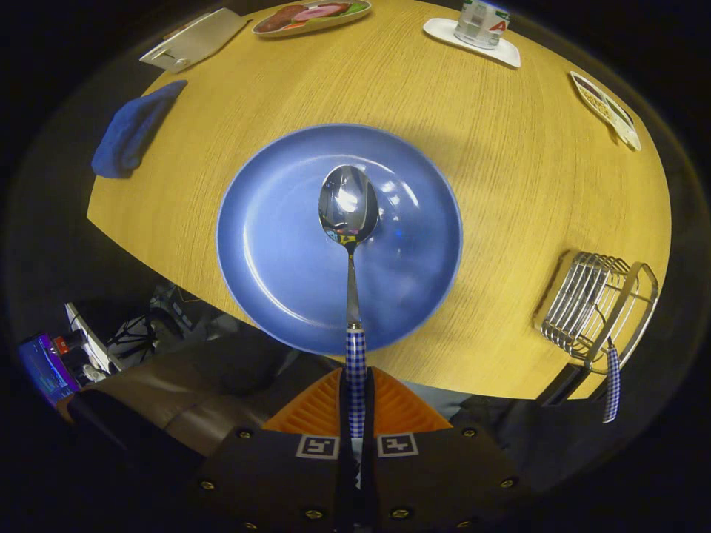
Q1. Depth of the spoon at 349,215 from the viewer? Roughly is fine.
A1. 16cm.

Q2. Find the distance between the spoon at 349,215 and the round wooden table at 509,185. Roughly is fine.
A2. 16cm.

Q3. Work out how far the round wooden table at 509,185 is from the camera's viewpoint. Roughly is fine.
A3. 19cm.

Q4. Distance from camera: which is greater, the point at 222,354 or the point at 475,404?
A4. The point at 475,404.

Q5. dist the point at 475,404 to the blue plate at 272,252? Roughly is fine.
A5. 139cm.

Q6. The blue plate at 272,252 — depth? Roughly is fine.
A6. 22cm.

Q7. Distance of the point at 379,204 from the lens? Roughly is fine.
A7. 20cm.

